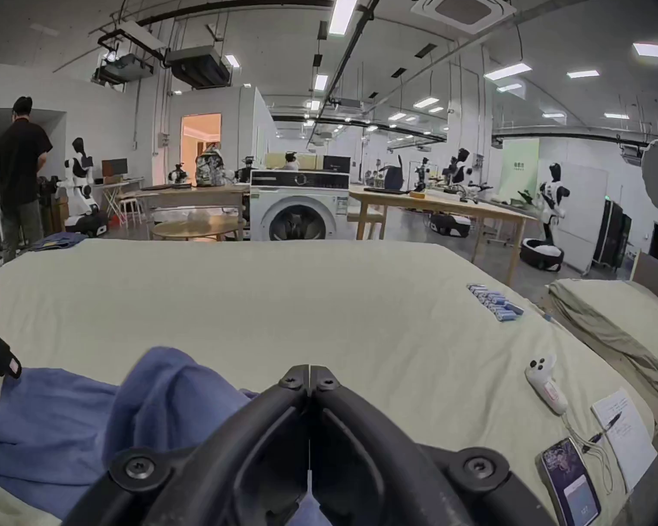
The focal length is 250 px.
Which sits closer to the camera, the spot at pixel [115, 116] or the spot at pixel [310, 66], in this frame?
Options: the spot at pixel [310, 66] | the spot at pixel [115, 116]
the spot at pixel [115, 116]
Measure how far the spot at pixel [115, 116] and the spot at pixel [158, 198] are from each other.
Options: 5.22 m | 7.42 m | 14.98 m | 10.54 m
5.22 m
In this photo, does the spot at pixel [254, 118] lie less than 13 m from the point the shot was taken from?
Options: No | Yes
Yes
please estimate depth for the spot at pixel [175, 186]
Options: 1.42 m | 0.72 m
1.42 m
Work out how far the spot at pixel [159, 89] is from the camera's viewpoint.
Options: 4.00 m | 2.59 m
4.00 m
